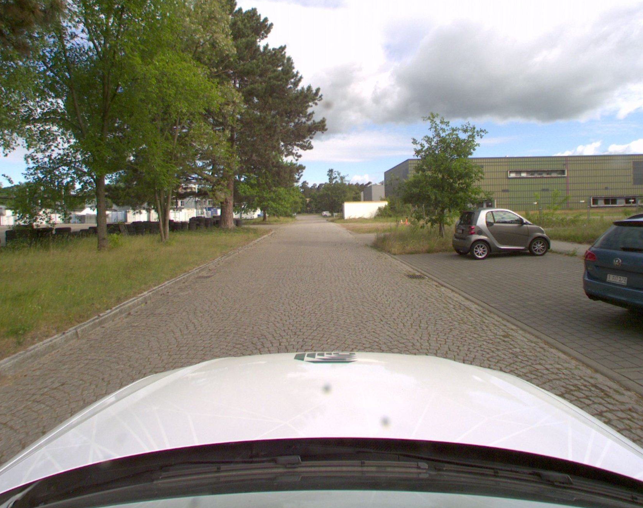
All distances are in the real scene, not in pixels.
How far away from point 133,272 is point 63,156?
7.92 m

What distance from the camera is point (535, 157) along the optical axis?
6613 centimetres

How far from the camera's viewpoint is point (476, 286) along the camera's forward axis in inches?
310

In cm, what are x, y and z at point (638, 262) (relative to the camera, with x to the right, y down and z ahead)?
(383, 8, 459)

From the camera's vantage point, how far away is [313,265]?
11.0 metres

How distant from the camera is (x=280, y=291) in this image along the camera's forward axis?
748cm

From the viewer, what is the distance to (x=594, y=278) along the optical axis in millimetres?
5197

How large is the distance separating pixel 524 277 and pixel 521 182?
67399mm

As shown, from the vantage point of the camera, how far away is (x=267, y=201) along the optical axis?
50250mm

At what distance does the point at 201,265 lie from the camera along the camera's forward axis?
11.1 metres

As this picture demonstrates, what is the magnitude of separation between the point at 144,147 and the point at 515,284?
40.9 feet

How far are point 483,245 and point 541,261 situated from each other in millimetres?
1647

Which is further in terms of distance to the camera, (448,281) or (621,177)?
(621,177)

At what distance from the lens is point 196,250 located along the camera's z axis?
44.9 ft

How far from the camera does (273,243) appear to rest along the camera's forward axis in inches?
742

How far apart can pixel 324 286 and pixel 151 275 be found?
3915mm

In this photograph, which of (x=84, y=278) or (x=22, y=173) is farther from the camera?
(x=22, y=173)

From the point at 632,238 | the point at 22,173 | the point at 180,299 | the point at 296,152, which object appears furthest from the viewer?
the point at 296,152

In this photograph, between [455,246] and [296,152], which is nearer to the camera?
[455,246]

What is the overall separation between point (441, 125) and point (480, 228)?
5.24m

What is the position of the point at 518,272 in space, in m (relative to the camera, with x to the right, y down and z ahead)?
(4.68, 0.41, 9.00)

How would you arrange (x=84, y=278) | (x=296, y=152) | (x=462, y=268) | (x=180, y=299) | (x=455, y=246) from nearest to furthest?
1. (x=180, y=299)
2. (x=84, y=278)
3. (x=462, y=268)
4. (x=455, y=246)
5. (x=296, y=152)

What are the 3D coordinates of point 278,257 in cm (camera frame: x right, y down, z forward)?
(-151, 7, 1321)
